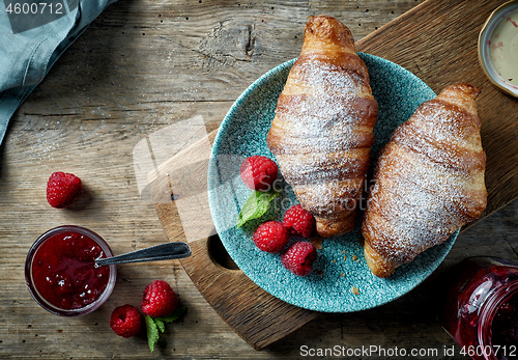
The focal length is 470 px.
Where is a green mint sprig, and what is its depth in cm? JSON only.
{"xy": [161, 325], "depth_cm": 35.3}
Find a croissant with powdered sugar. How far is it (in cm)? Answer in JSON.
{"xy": [325, 126], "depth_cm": 27.9}
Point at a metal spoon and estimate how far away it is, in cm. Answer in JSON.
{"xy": [149, 254], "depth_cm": 33.0}
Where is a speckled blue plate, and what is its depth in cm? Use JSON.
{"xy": [333, 251], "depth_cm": 32.6}
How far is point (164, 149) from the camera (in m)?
0.355
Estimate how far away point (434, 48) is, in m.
0.323
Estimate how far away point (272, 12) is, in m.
0.350
